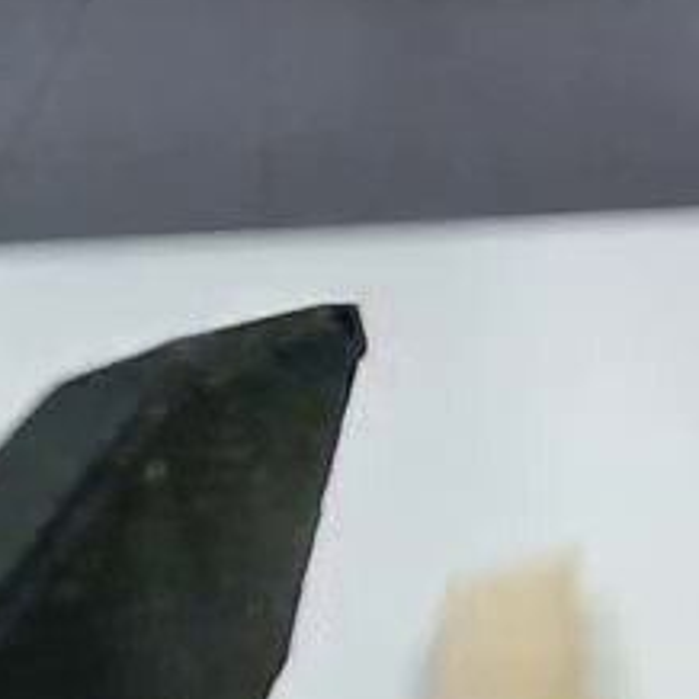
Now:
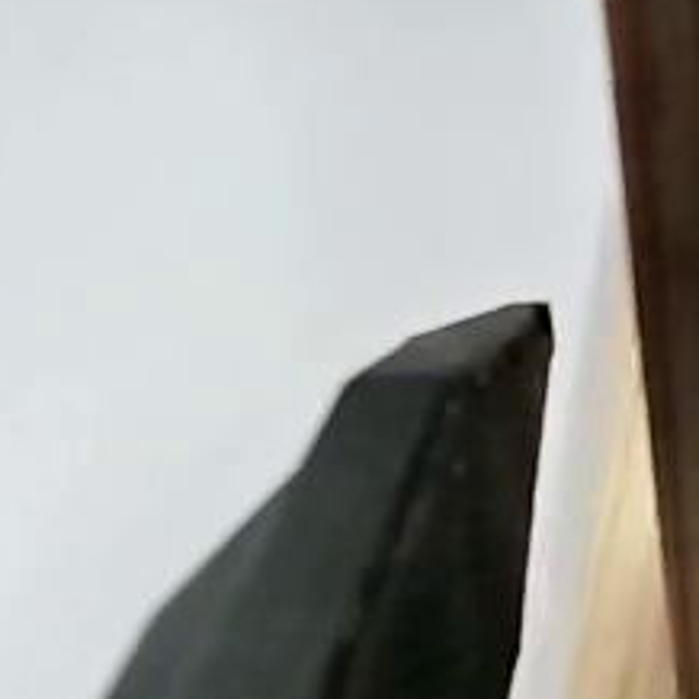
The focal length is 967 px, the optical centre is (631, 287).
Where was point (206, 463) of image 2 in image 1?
out of view
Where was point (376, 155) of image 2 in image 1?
hidden
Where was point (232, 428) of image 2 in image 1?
out of view
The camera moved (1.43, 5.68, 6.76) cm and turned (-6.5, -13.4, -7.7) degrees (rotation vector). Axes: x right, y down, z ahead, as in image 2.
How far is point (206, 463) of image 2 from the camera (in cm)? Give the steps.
Same point in image 1: out of view, so can't triangulate
Depth ≈ 17.0 cm
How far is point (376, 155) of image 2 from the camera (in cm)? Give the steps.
Same point in image 1: hidden, so can't triangulate
Depth ≈ 24.5 cm
